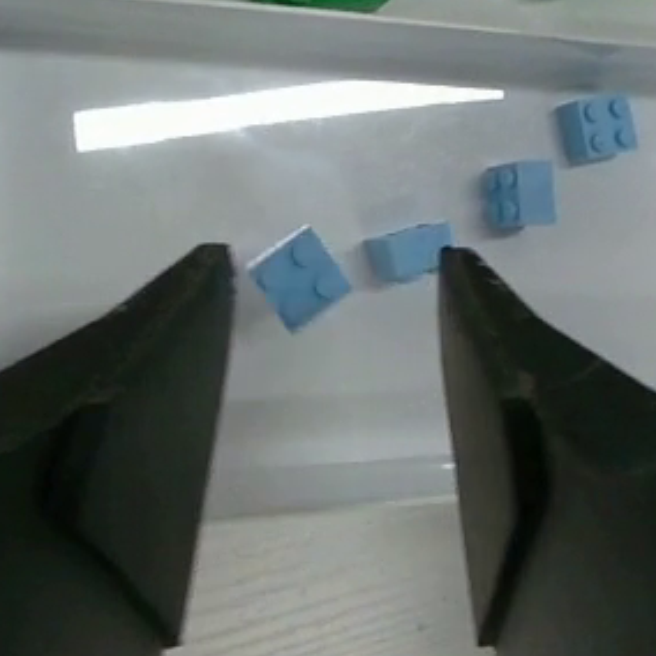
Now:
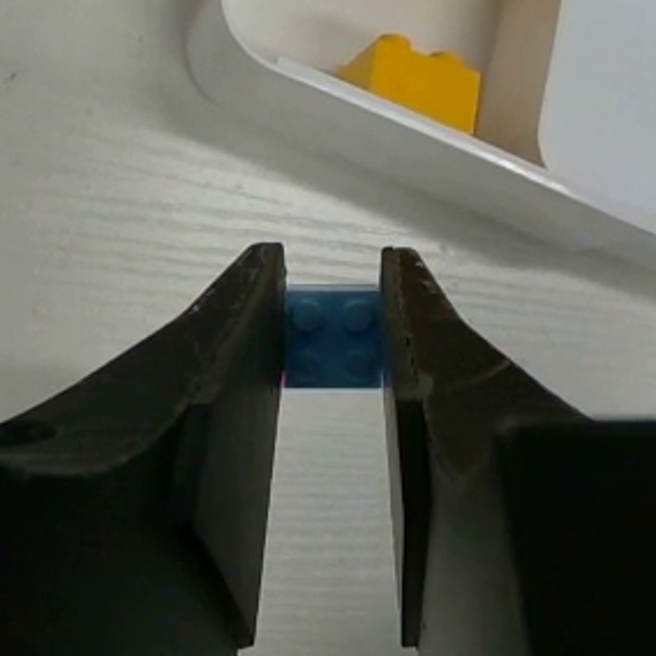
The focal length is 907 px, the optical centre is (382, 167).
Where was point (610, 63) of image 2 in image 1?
[176, 196]
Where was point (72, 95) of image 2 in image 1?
out of view
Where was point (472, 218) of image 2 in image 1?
out of view
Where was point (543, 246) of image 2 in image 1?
hidden
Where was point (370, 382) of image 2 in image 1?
moved
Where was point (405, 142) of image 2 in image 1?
out of view
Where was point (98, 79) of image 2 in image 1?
out of view
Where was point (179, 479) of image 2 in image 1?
on the gripper
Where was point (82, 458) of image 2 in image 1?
on the gripper
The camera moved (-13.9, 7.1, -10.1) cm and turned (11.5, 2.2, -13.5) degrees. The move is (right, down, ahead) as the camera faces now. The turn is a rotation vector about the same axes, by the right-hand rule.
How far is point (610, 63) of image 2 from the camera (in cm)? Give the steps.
Same point in image 1: (176, 196)
Lens distortion: small
With the camera's turn undone = (176, 196) rotated by (-11.5, -2.2, 13.5) degrees = (111, 326)
Disparity in x = 111 − 610 = -499 px
Pixels from centre = 111 − 382 = -271 px
Depth = (focal length × move right − pixels from centre × move ahead) ÷ disparity = (907 × (-13.9) − (-271) × (-10.1)) ÷ (-499) = (-12607.3 − 2737.1) ÷ (-499) = -15344.4 ÷ (-499) = 30.8 cm
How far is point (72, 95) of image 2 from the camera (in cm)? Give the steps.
Same point in image 1: out of view, so can't triangulate
Depth ≈ 23.7 cm
